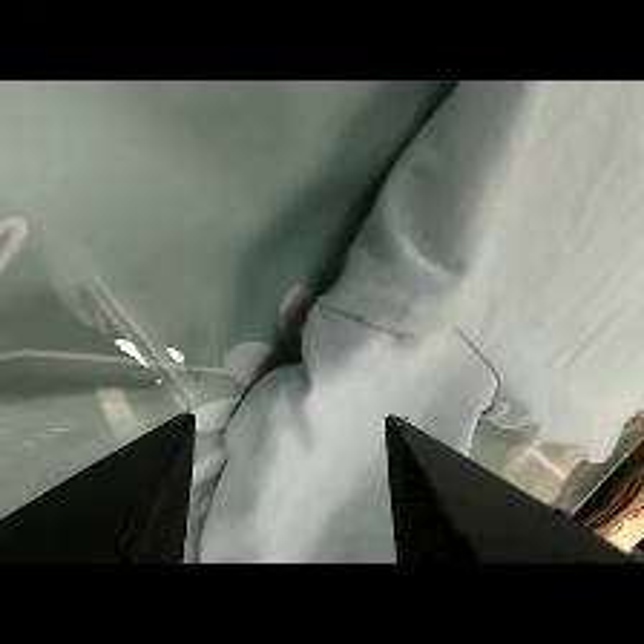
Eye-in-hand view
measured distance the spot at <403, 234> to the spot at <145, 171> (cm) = 9.4
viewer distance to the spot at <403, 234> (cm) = 20.8
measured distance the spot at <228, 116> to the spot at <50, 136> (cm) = 3.8
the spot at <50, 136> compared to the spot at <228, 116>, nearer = spot at <50, 136>
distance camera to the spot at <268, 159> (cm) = 15.8
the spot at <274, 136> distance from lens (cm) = 15.4
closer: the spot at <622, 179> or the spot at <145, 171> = spot at <145, 171>
